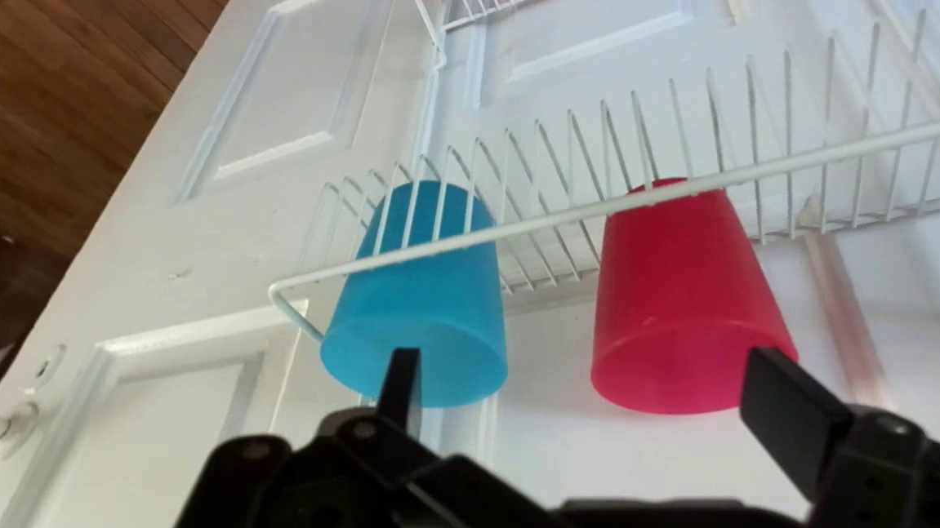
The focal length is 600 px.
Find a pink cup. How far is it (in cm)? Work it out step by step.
Pixel: (686, 286)
Edges: (594, 329), (770, 288)
Size in pixels = sqrt((770 - 594)^2 + (329 - 288)^2) = 181 px
Actual size: about 6.9 cm
Depth = focal length * actual size / size in pixels = 600 * 6.9 / 181 = 22.9 cm
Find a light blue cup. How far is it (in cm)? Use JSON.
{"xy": [429, 303], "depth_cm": 23.1}
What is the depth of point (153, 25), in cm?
107.9
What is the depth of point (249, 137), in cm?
65.2
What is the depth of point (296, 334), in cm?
43.0
